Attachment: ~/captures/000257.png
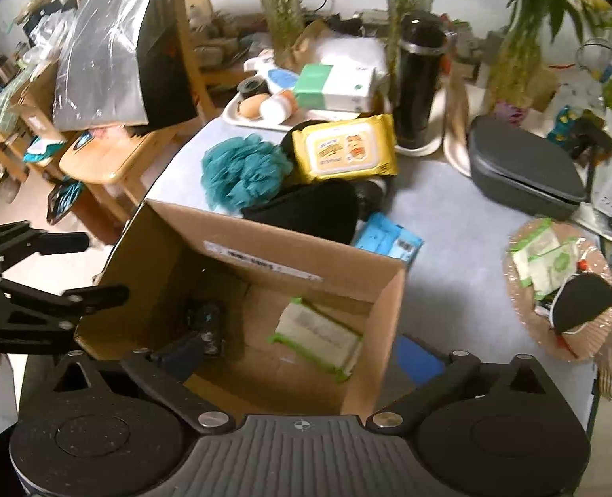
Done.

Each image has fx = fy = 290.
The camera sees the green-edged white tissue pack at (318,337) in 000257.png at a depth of 327 millimeters.
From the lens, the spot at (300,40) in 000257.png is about 508 millimeters away.
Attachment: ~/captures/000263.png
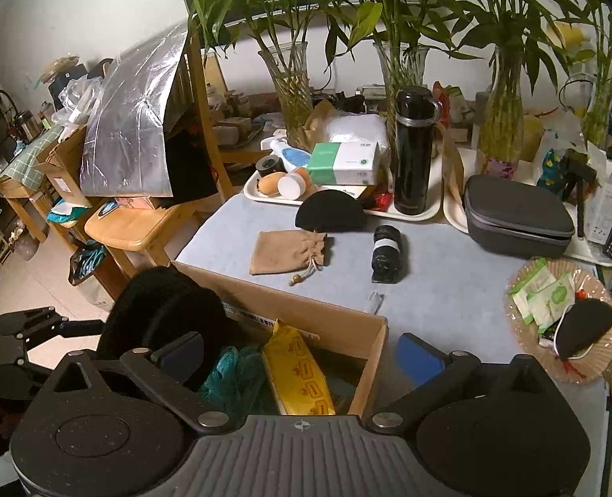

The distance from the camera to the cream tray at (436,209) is 521 millimeters.
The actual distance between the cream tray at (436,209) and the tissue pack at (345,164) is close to 192 millimeters.
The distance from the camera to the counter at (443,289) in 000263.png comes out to 425 millimeters.
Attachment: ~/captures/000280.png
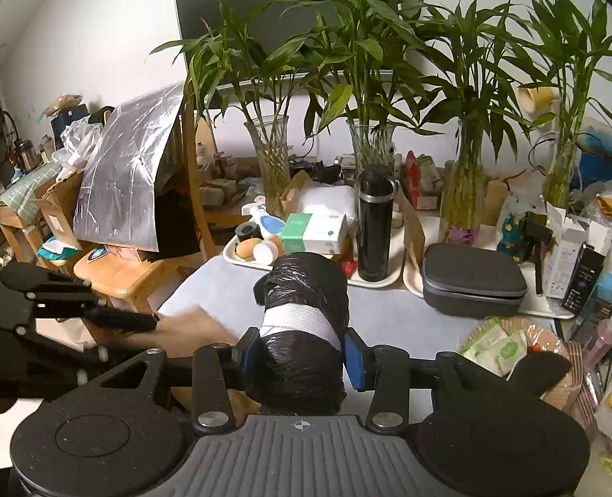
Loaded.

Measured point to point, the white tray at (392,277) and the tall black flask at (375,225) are 129 millimeters apart.
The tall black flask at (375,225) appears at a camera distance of 534 millimeters.
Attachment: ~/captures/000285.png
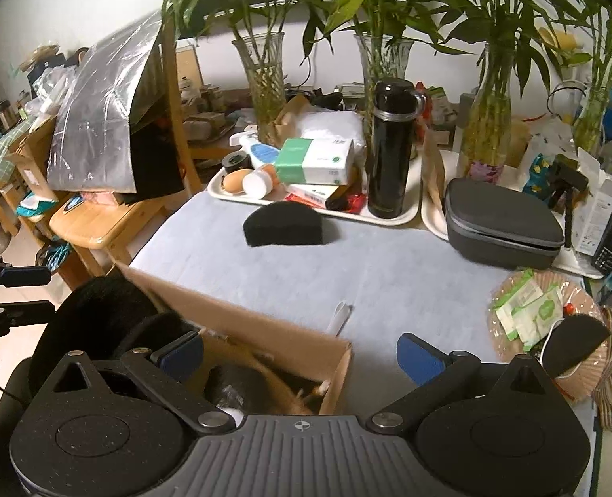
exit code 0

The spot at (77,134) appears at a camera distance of 624 millimeters.
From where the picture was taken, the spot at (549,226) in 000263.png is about 356 millimeters away.
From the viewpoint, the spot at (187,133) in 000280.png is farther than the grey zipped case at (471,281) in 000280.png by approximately 363 millimeters.
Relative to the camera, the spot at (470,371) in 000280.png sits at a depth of 72 millimeters.
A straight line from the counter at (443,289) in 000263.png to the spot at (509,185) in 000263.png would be 246 millimeters long.
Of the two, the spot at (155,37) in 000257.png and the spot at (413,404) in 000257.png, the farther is the spot at (155,37) in 000257.png.
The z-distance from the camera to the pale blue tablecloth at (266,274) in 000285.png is 455 millimeters.
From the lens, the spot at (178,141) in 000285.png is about 787 millimeters away.
